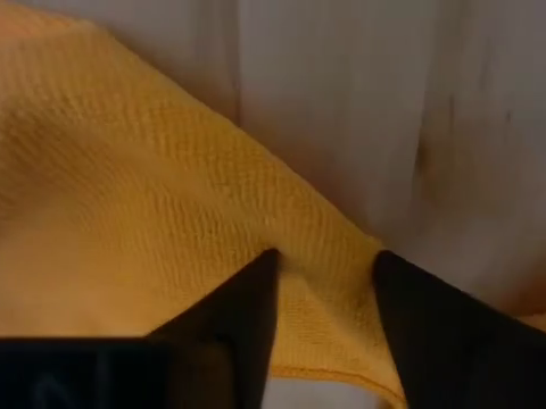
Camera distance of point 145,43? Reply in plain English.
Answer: Seen from the camera, point 145,43 lies at a depth of 8.5 cm.
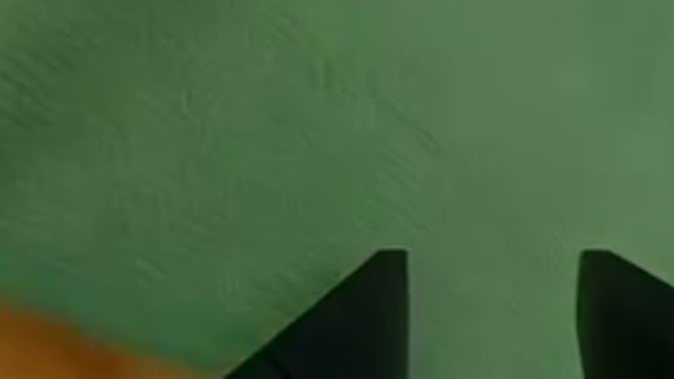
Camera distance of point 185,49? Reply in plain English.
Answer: Seen from the camera, point 185,49 lies at a depth of 14.1 cm.
